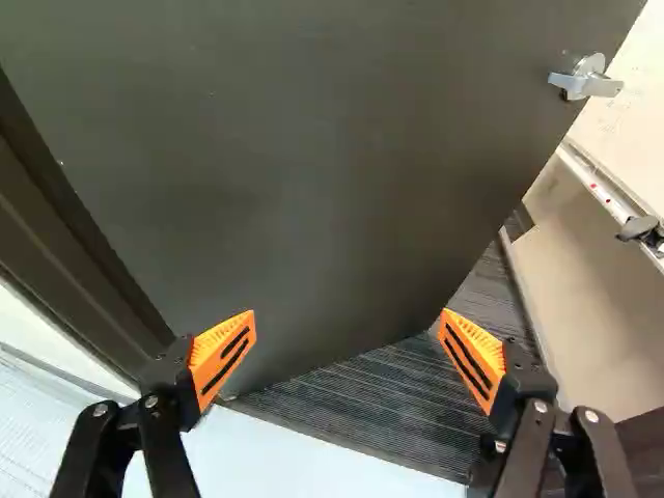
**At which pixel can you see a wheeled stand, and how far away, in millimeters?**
Wheeled stand not found

**Who's closer to the camera, the spot at pixel 182,20 or the door panel at 281,176?**
The spot at pixel 182,20

**Which one is closer up, the spot at pixel 515,249 or the spot at pixel 209,473?**
The spot at pixel 209,473

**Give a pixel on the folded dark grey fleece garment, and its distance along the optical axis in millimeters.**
Not in view

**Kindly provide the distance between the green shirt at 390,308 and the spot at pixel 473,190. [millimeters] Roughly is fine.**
No green shirt in this image

**Compute the norm of the vector from the spot at pixel 200,142 to the spot at pixel 581,376. [millimeters] Roughly is fine.**
About 1394 mm

